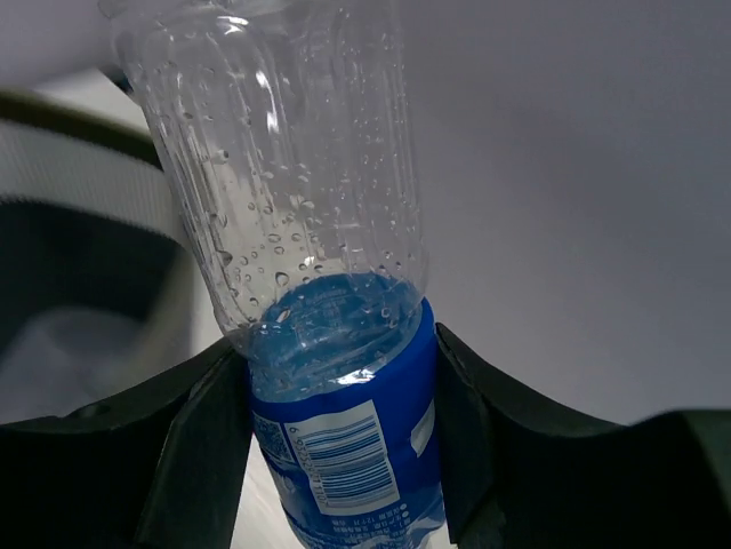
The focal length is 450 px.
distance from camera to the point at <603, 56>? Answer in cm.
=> Somewhere near 33 cm.
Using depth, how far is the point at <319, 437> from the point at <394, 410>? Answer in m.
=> Close to 0.02 m.
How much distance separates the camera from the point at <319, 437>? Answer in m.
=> The depth is 0.11 m.
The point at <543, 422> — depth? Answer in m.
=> That's 0.07 m.
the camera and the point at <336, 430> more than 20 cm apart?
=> no
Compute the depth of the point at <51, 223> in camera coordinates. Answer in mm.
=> It's 419 mm away.
